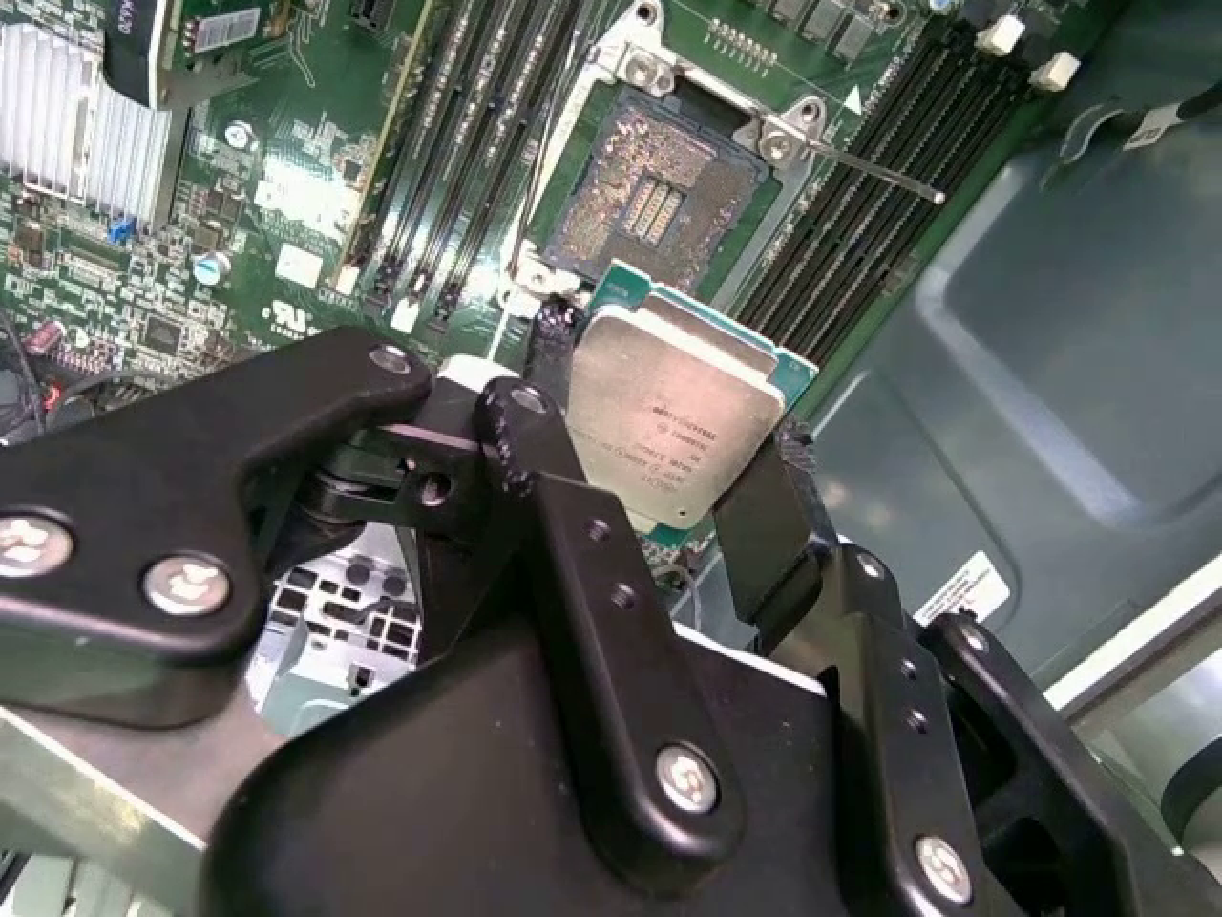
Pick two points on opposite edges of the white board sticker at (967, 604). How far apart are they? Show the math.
True span ≈ 1.3 cm
Edge pixels: (947, 583), (981, 619)
Span in pixels = sqrt((981 - 947)^2 + (619 - 583)^2) = 50 px
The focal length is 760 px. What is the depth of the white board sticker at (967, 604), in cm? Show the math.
Depth = focal length * true span / span in pixels = 760 * 1.3 / 50 = 19.8 cm
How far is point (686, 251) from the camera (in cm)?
24.5
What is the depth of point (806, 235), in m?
0.243
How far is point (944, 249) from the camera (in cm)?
24.8
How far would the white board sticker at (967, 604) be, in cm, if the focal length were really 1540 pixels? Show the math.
Depth = focal length * true span / span in pixels = 1540 * 1.3 / 50 = 40.0 cm
